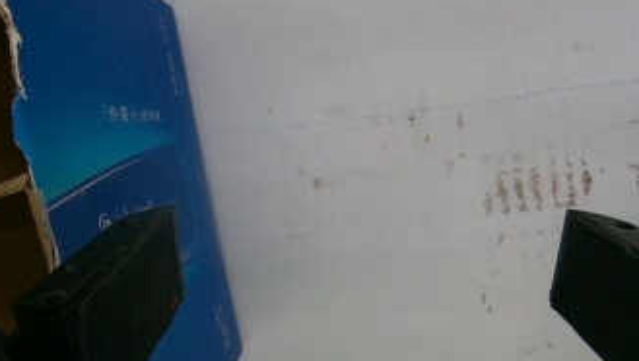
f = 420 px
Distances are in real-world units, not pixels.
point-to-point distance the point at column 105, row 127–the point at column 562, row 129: 26.7 centimeters
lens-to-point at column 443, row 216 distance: 28.8 centimeters
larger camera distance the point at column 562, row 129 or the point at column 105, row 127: The point at column 562, row 129
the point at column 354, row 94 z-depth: 28.0 centimeters
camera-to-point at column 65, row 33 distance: 15.8 centimeters
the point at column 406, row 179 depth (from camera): 28.6 centimeters
